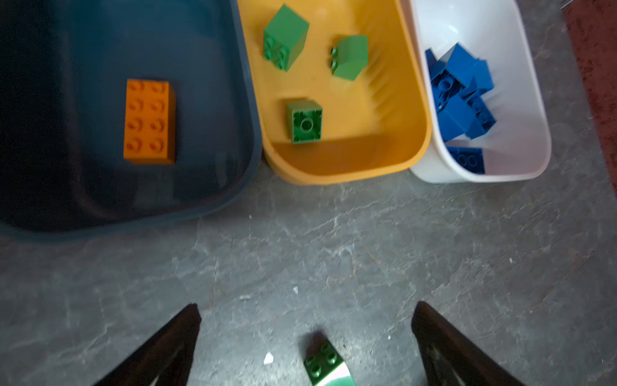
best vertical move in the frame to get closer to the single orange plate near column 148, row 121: up
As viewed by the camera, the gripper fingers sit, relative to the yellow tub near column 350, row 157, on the left.
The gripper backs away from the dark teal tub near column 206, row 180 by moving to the right.
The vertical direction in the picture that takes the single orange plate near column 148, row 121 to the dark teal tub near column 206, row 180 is down.
